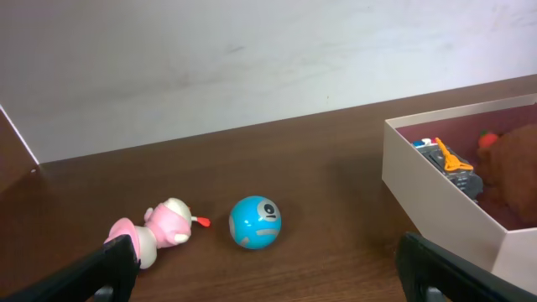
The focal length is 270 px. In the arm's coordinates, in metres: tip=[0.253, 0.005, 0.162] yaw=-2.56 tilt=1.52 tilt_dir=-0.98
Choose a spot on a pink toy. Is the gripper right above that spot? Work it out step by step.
Pink toy: pixel (164, 231)
Going straight down, the gripper lands: below the picture
Gap right in the picture ≈ -0.149 m
Gap up in the picture ≈ 0.166 m
Picture right, in the arm's axes = (cos(yaw), sin(yaw)) = (cos(-2.56), sin(-2.56)) = (-0.836, -0.549)
Picture up, in the arm's axes = (-sin(yaw), cos(yaw)) = (0.549, -0.836)
Move = gap right · picture right + gap up · picture up = -0.149 · (-0.836, -0.549) + 0.166 · (0.549, -0.836) = (0.216, -0.057) m
Target = tip + move = (0.253, 0.005) + (0.216, -0.057) = (0.469, -0.052) m
Distance to move = √(0.216² + (-0.057)²) = 0.223 m
Lined up (within 0.02 m)? 0.223 ≥ 0.02, so no
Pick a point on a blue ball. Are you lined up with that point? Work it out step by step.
Blue ball: pixel (254, 217)
Going straight down, the gripper lands: below the picture
Gap right in the picture ≈ -0.036 m
Gap up in the picture ≈ 0.151 m
Picture right, in the arm's axes = (cos(yaw), sin(yaw)) = (cos(-2.56), sin(-2.56)) = (-0.836, -0.549)
Picture up, in the arm's axes = (-sin(yaw), cos(yaw)) = (0.549, -0.836)
Move = gap right · picture right + gap up · picture up = -0.036 · (-0.836, -0.549) + 0.151 · (0.549, -0.836) = (0.113, -0.106) m
Target = tip + move = (0.253, 0.005) + (0.113, -0.106) = (0.366, -0.101) m
Distance to move = √(0.113² + (-0.106)²) = 0.155 m
Lined up (within 0.02 m)? 0.155 ≥ 0.02, so no
